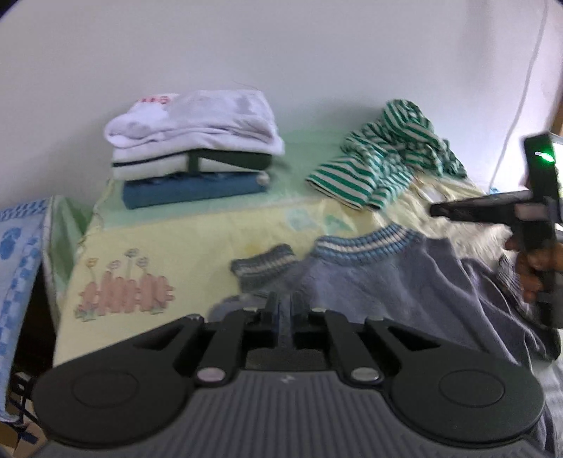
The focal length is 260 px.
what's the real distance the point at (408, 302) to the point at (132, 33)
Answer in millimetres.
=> ~596 mm
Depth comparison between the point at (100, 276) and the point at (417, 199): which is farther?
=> the point at (417, 199)
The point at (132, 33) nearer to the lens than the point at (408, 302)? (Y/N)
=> N
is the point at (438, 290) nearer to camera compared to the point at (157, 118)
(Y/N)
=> Y
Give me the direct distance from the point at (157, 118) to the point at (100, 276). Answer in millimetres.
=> ~227 mm
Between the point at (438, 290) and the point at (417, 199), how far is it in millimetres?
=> ~213 mm
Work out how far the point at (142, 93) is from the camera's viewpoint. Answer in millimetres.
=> ~386 mm
